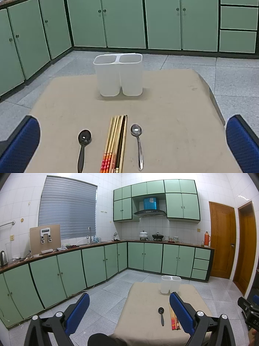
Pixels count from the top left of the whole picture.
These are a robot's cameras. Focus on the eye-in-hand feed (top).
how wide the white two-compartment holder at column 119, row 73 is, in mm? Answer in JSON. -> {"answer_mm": 147}
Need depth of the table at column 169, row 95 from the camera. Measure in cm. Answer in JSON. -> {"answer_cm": 72.0}
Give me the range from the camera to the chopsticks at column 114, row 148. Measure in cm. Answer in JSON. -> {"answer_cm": 51.7}
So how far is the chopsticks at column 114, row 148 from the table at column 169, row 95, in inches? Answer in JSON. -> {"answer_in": 11.0}
